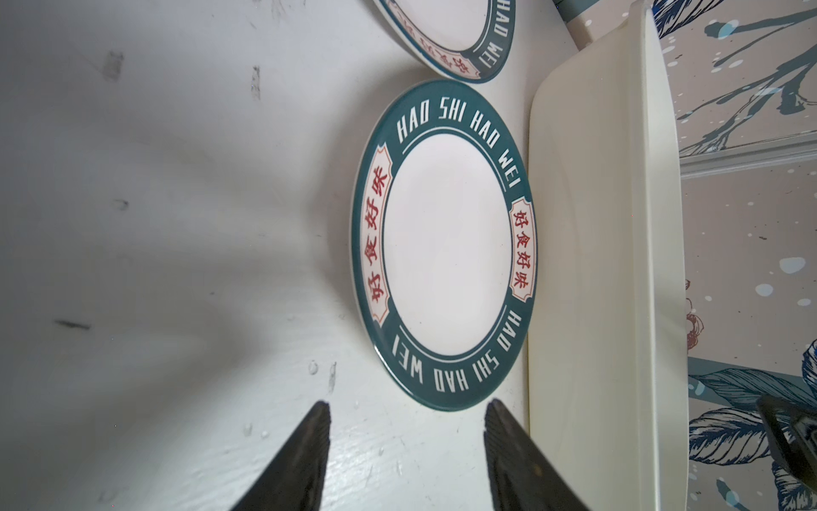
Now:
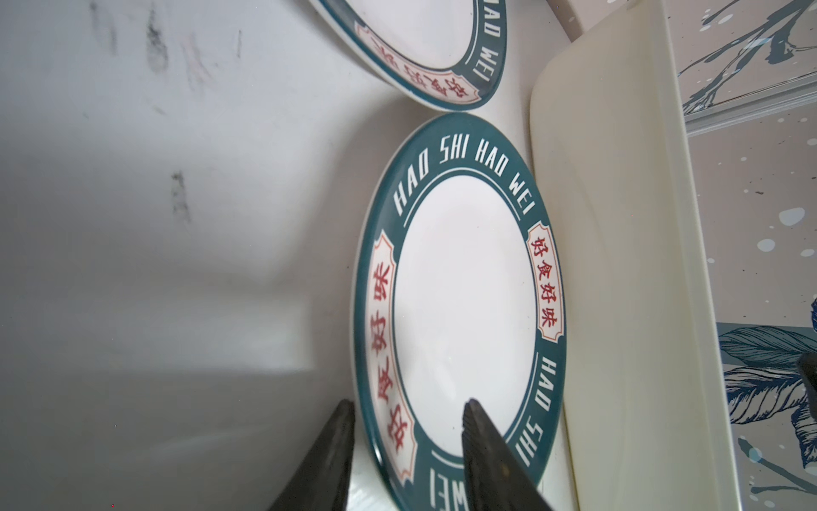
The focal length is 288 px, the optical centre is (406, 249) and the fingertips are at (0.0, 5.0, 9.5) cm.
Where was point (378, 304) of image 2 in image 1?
[374, 195]
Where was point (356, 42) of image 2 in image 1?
[385, 9]
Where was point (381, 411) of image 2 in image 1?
[365, 269]
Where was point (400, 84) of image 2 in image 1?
[414, 46]
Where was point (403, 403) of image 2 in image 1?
[383, 276]
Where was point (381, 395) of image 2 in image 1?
[367, 258]
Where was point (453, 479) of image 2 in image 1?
[414, 354]
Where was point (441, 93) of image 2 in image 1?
[447, 65]
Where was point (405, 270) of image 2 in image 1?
[398, 190]
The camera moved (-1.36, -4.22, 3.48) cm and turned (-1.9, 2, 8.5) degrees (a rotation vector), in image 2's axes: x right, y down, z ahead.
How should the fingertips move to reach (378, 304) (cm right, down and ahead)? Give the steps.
In image 1: (374, 195)
Lens distortion: small
With the camera's turn undone = (374, 195) rotated by (1.9, -2, -8.5) degrees = (355, 191)
Shift in y = 191 − 304 = -113 px
Pixels from centre = 191 − 249 = -58 px
Depth = (focal length × move down − pixels from centre × move ahead) / shift = (288 × (-4.22) − (-58) × 3.48) / (-113) = (-1215.36 − (-201.84)) / (-113) = -1013.52 / (-113) = 9.0 cm
Right of the camera = (x − centre x) × depth / focal length = (378 − 406) × 9.0 / 288 = -0.9 cm
Down from the camera = (y − centre y) × depth / focal length = (304 − 249) × 9.0 / 288 = 1.7 cm
Offset = (right, down, depth) − fingertips = (-0.9, 1.7, 9.0) − (0.0, 5.0, 9.5) = (-0.9, -3.3, -0.5) cm
Between the fingers? no
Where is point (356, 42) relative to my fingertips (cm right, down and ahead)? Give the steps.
In image 1: (385, 9)
Lens distortion: small, but non-square pixels can throw off triangulation
Depth ≈ 9.2 cm
Right of the camera ≈ -1.6 cm
Down from the camera ≈ -6.2 cm
Offset = (right, down, depth) − fingertips = (-1.6, -6.2, 9.2) − (0.0, 5.0, 9.5) = (-1.6, -11.2, -0.3) cm
Between the fingers? no
